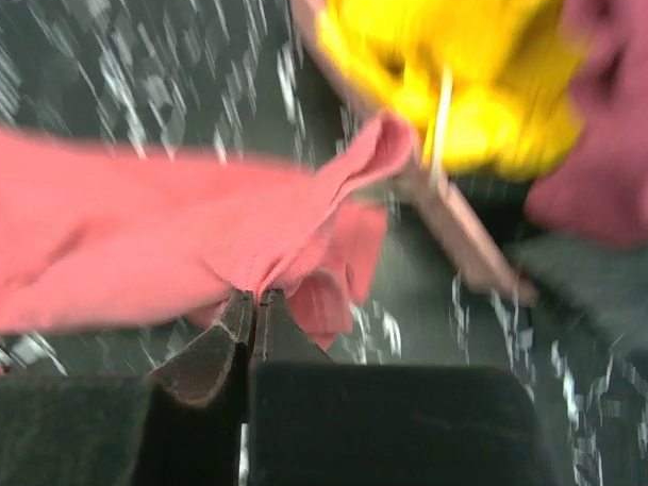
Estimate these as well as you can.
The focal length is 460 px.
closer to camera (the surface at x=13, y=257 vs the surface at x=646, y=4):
the surface at x=646, y=4
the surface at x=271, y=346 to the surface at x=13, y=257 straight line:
325 mm
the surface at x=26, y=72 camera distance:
363 mm
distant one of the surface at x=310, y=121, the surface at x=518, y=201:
the surface at x=310, y=121
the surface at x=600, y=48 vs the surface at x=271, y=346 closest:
the surface at x=271, y=346
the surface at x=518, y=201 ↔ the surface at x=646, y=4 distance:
124 mm
